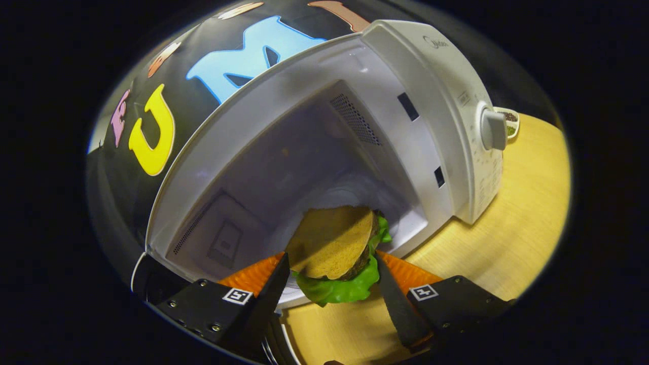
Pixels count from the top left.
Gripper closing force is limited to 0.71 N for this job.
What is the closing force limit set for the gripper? 0.71 N
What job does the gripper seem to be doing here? Moving a burger into or out of a microwave.
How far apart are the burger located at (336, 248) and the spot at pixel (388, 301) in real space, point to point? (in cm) 6.3
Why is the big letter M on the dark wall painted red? It isn't red; it's light blue.
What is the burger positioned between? The gripper's two orange-and-black fingers.
